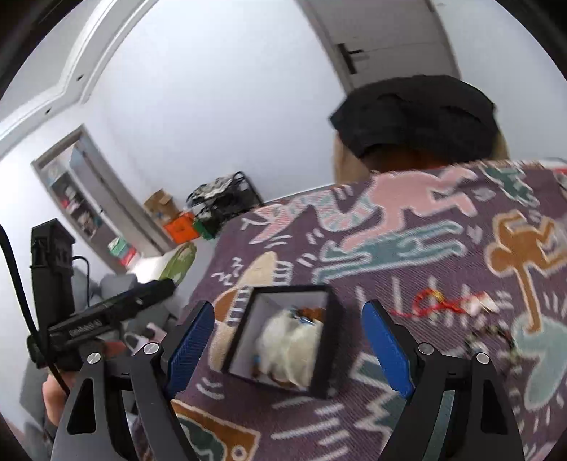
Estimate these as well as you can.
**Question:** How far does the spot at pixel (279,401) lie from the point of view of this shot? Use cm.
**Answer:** 19.4 cm

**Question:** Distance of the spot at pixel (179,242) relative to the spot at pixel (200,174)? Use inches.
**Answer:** 40.6 in

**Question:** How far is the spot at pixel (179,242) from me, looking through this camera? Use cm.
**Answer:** 256.8 cm

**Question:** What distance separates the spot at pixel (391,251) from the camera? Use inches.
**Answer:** 11.1 in

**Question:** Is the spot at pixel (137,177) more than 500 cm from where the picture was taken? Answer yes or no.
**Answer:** No

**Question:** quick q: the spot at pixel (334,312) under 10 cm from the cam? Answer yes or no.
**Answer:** No

